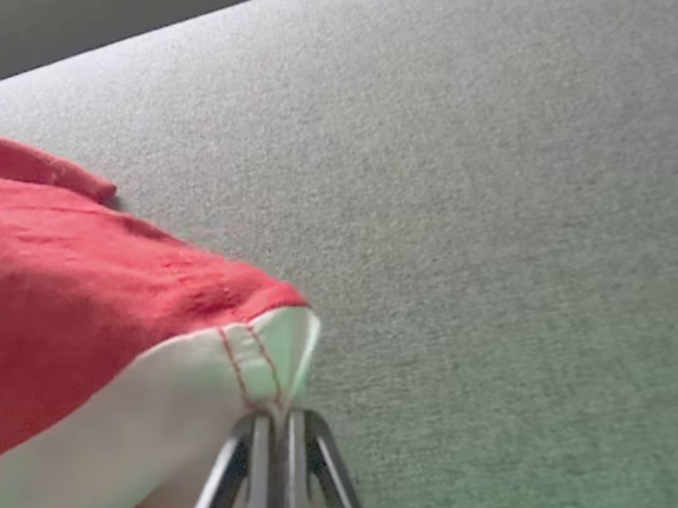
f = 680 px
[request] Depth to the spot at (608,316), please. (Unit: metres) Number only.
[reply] 0.152
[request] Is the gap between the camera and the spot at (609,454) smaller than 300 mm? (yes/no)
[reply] Yes.
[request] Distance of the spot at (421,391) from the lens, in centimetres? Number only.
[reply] 14.7
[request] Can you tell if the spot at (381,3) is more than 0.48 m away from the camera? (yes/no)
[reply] No.
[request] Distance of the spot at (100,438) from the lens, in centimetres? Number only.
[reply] 9.7
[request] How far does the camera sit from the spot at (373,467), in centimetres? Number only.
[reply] 13.7
